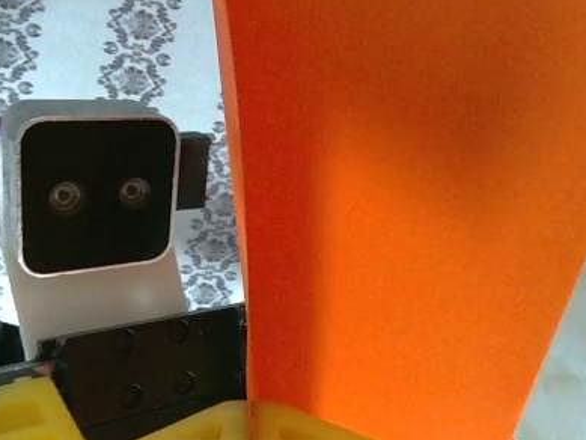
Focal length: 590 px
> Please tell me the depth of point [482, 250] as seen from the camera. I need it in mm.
about 113 mm
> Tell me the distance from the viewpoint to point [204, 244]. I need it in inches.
about 28.0 in
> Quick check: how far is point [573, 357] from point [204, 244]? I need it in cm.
about 48.7 cm
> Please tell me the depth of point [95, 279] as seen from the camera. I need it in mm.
about 170 mm
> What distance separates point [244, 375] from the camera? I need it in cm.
about 18.3 cm
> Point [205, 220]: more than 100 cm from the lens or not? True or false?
false
